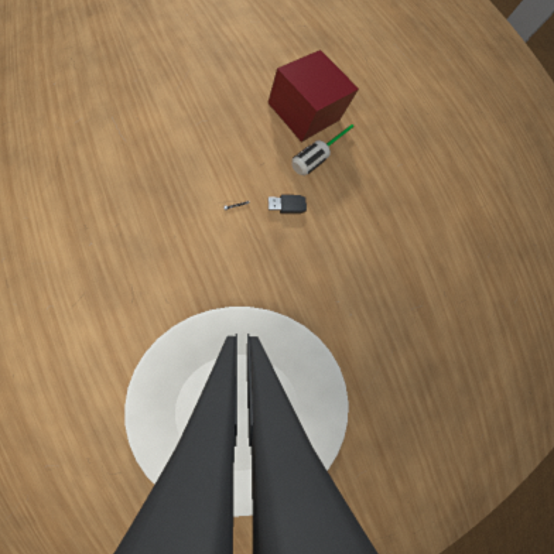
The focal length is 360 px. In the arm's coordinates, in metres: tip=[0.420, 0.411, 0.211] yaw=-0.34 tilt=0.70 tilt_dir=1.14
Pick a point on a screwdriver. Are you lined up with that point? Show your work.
Screwdriver: at (314, 154)
Spot straight below the gripper: (220, 335)
Offset right in the picture ~ 0.088 m
Offset up in the picture ~ 0.169 m
Picture right, in the arm's axes = (cos(yaw), sin(yaw)) = (cos(-0.34), sin(-0.34)) = (0.943, -0.333)
Picture up, in the arm's axes = (-sin(yaw), cos(yaw)) = (0.333, 0.943)
Move = offset right * picture right + offset up * picture up = 0.088 * (0.943, -0.333) + 0.169 * (0.333, 0.943) = (0.139, 0.130) m
Goal = tip + move = (0.420, 0.411) + (0.139, 0.130) = (0.559, 0.541) m
Distance to move = sqrt(0.139**2 + 0.130**2) = 0.190 m
Lined up (within 0.02 m)? 0.190 >= 0.02, so no
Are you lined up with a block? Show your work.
Block: at (311, 93)
Spot straight below the gripper: (220, 335)
Offset right in the picture ~ 0.078 m
Offset up in the picture ~ 0.214 m
Picture right, in the arm's axes = (cos(yaw), sin(yaw)) = (cos(-0.34), sin(-0.34)) = (0.943, -0.333)
Picture up, in the arm's axes = (-sin(yaw), cos(yaw)) = (0.333, 0.943)
Move = offset right * picture right + offset up * picture up = 0.078 * (0.943, -0.333) + 0.214 * (0.333, 0.943) = (0.145, 0.176) m
Goal = tip + move = (0.420, 0.411) + (0.145, 0.176) = (0.565, 0.587) m
Distance to move = sqrt(0.145**2 + 0.176**2) = 0.228 m
Lined up (within 0.02 m)? 0.228 >= 0.02, so no
